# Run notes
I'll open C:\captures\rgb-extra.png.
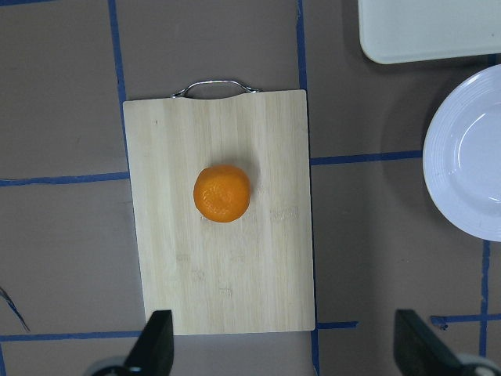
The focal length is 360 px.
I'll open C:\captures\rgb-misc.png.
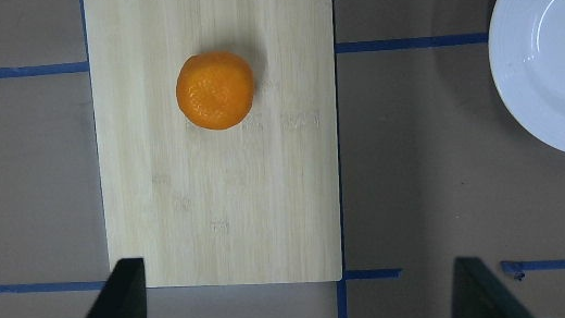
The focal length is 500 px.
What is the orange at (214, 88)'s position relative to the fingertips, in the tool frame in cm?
left 4.8; up 3.0; forward 27.5

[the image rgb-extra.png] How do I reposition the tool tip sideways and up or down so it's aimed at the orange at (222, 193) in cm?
left 4.8; up 2.5

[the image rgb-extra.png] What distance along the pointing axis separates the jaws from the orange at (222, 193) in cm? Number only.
26.7

